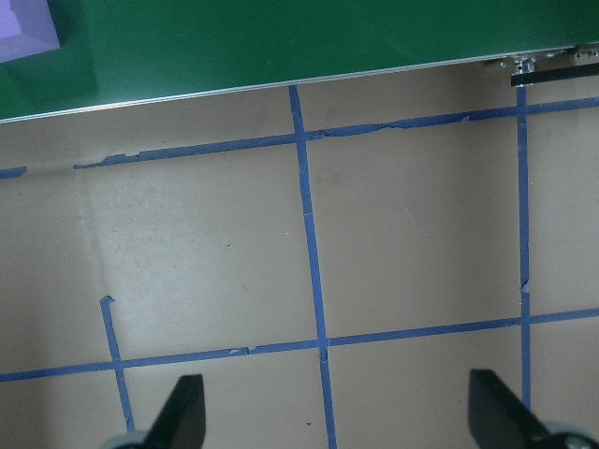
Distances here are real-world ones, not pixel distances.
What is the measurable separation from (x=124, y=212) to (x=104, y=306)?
11.5 cm

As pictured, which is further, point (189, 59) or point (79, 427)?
point (79, 427)

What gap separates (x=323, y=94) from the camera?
1.506 feet

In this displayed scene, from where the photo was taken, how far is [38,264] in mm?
493

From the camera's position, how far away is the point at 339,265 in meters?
0.495

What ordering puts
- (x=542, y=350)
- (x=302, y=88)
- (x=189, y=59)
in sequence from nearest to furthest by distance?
1. (x=189, y=59)
2. (x=302, y=88)
3. (x=542, y=350)

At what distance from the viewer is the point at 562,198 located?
1.579 ft

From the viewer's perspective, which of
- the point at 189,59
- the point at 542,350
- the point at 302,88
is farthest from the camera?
the point at 542,350

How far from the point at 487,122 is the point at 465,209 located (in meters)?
0.096

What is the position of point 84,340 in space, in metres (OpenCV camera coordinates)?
(-0.259, 0.138, 0.511)

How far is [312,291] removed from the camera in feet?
1.642

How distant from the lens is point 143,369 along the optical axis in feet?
1.701

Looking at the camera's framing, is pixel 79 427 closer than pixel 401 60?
No

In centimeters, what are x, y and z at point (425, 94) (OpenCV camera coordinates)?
(13.0, -13.7, 45.9)

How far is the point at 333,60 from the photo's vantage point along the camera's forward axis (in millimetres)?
382

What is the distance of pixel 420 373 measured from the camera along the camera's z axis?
1.709ft

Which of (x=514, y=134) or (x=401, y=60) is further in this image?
(x=514, y=134)

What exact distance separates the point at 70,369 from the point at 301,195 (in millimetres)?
349

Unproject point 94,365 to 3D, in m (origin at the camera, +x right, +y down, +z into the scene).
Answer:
(-0.251, 0.170, 0.517)

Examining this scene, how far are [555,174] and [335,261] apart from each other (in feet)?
0.856

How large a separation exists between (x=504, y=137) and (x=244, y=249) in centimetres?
31.1

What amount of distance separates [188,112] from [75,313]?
10.62 inches

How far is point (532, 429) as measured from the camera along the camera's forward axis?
110 millimetres
